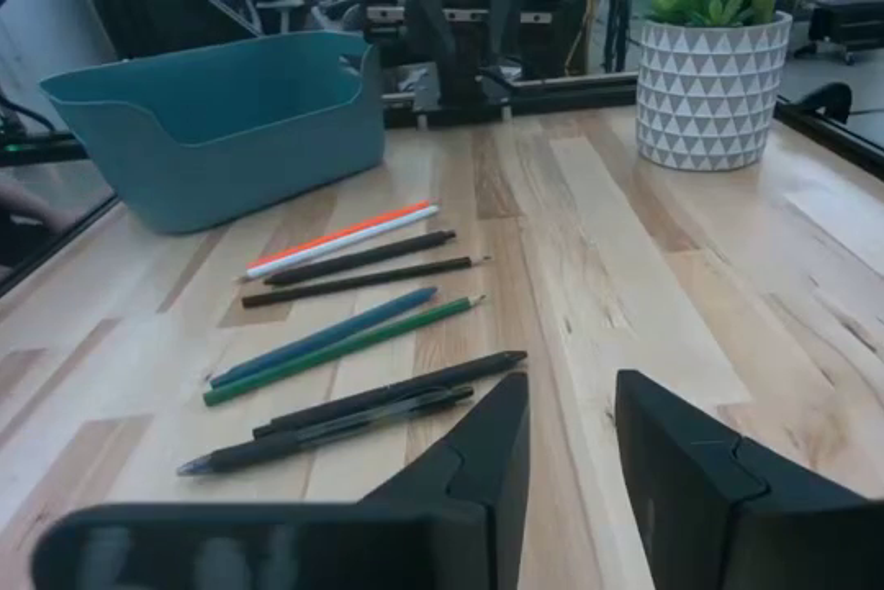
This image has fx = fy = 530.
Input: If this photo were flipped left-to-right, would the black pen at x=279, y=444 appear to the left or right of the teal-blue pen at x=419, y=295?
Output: right
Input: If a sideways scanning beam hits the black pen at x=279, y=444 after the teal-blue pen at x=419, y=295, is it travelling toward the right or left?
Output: left
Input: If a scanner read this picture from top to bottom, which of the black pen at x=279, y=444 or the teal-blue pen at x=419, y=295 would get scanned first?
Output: the teal-blue pen
